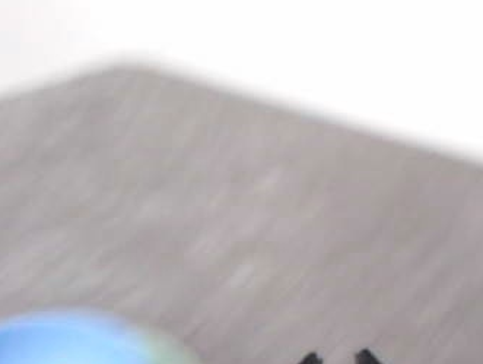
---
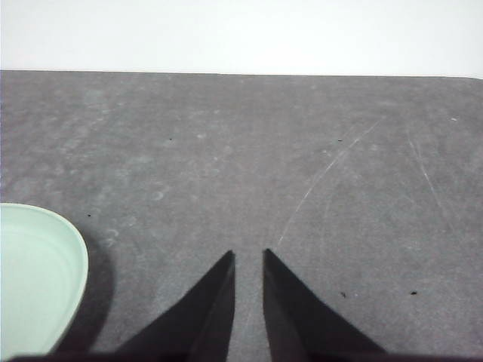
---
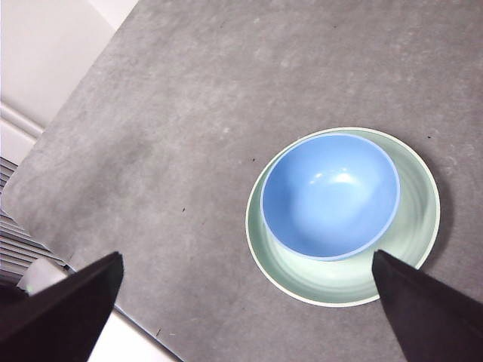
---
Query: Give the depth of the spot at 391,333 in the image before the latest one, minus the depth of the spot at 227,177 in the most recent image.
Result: -23.8 cm
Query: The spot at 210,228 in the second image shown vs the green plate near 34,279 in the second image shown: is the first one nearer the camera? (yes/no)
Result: no
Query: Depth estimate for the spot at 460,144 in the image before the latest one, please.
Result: 45.5 cm
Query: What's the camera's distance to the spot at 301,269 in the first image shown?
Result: 56.6 cm
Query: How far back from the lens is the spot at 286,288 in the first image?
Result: 54.3 cm
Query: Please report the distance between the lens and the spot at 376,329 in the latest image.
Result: 31.4 cm
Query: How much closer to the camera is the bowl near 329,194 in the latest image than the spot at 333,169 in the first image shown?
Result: 34.7 cm
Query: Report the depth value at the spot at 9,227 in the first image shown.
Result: 64.5 cm
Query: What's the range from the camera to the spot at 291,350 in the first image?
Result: 47.7 cm
